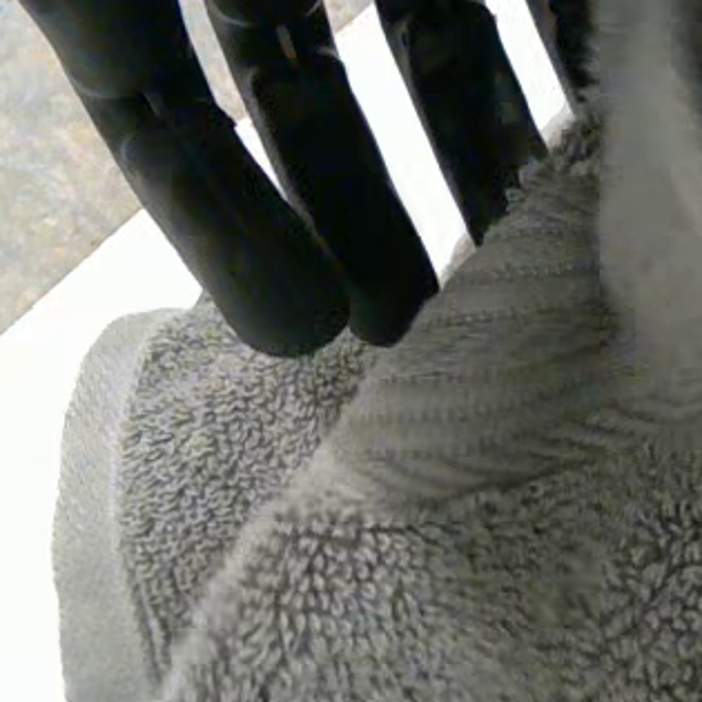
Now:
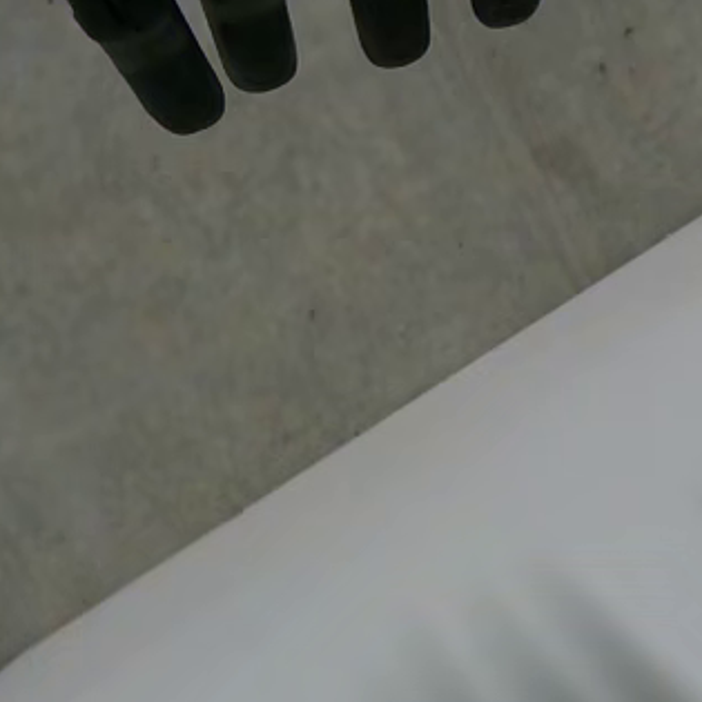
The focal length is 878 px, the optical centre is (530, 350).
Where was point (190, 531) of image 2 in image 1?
[52, 274]
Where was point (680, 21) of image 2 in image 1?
out of view
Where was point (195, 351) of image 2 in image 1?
out of view
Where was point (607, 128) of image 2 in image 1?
out of view
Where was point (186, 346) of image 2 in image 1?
out of view
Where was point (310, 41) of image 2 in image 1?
out of view
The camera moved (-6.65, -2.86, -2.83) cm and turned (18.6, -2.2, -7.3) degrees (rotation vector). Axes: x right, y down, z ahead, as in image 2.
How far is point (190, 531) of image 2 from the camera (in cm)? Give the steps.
In image 1: (52, 274)
Lens distortion: small
Corrected for the turn = (52, 274) rotated by (-18.6, 2.2, 7.3) degrees = (84, 502)
Shift in x = 84 - 190 = -106 px
Pixels from centre = 84 - 530 = -446 px
Depth = (focal length · move right - pixels from centre · move ahead) / shift = (878 · (-6.65) - (-446) · (-2.83)) / (-106) = (-5838.7 - 1262.18) / (-106) = -7100.88 / (-106) = 67.0 cm
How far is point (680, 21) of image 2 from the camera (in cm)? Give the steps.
In image 1: out of view, so can't triangulate
Depth by eye ≈ 74.6 cm
